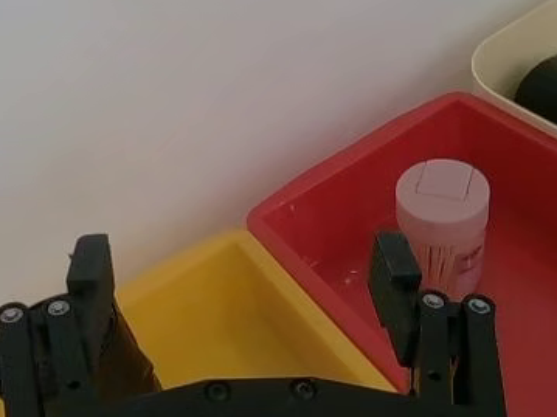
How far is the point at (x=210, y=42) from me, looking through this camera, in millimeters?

about 343 millimeters

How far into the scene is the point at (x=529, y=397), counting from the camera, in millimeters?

about 331 millimeters

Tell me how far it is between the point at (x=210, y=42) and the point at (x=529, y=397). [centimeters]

about 25.8 centimeters

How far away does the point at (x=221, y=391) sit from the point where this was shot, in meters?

about 0.117 meters

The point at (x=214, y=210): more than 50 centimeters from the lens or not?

no

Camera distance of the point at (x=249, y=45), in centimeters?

about 35.8 centimeters

